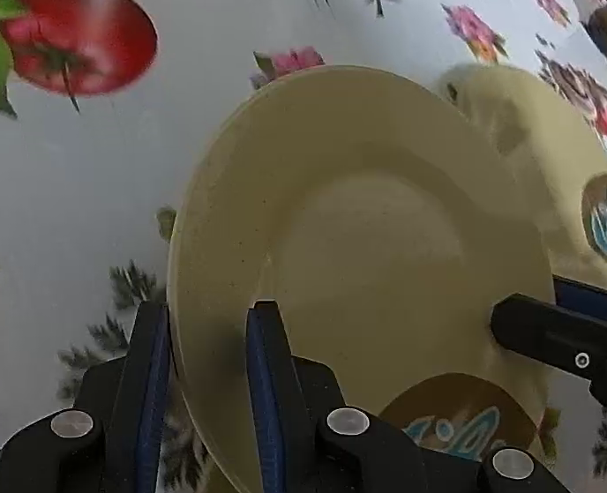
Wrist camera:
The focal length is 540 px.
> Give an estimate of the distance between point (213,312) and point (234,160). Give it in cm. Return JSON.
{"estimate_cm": 3.9}
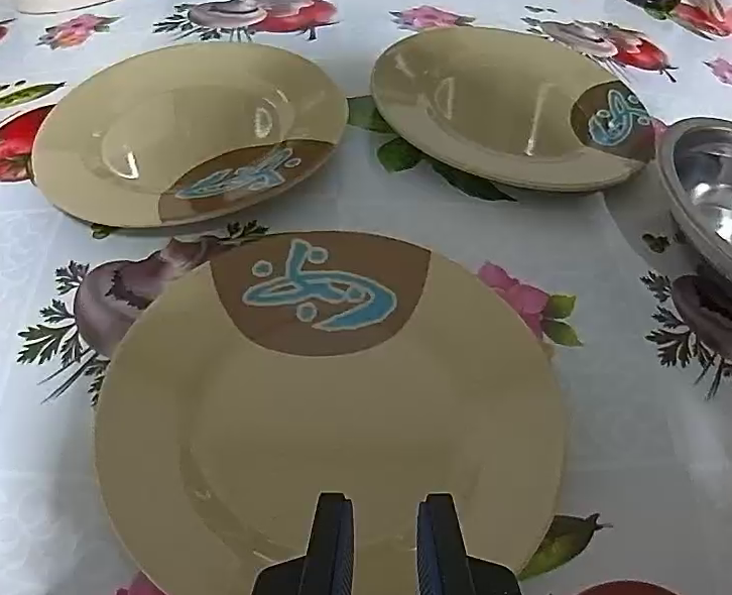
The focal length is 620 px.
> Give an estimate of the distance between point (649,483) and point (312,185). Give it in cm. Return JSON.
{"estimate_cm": 18.4}
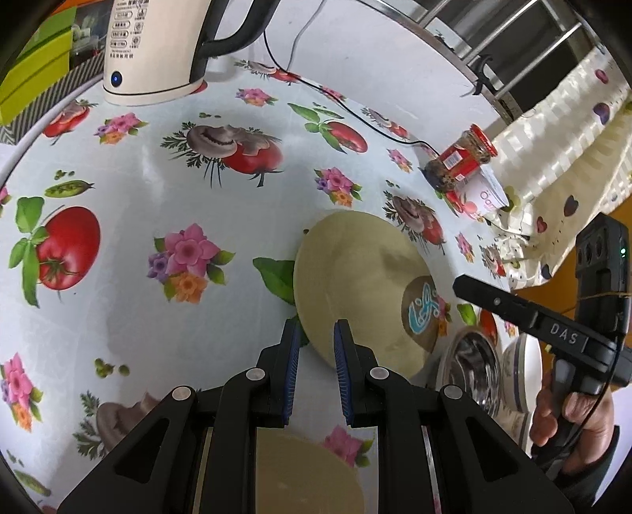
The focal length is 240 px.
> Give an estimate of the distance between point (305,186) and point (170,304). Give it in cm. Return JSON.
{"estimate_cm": 16.0}
